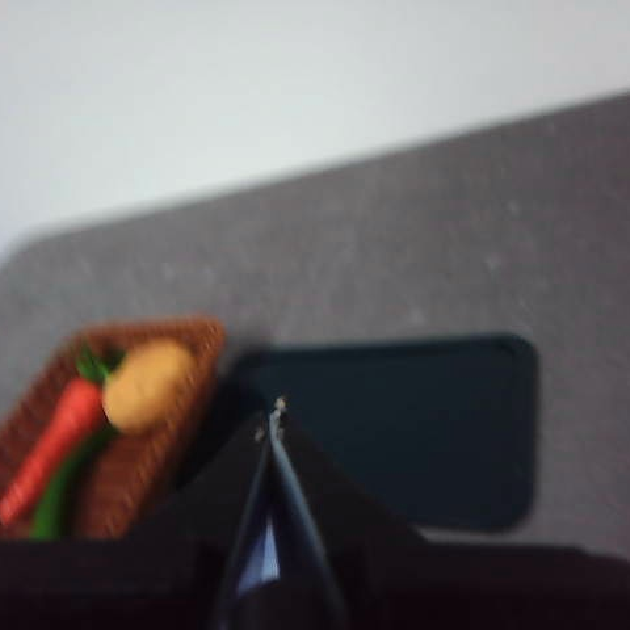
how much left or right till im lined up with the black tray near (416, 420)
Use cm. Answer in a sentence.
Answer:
The lateral move that lines the hand up with the black tray near (416, 420) is 10.8 centimetres right.
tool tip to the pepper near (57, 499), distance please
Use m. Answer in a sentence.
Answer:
The pepper near (57, 499) is located 0.401 metres from the end effector's fingertips.
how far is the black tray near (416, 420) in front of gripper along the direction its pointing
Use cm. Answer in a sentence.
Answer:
The forward distance from the fingertips along the gripper's axis to the black tray near (416, 420) is 27.5 centimetres.
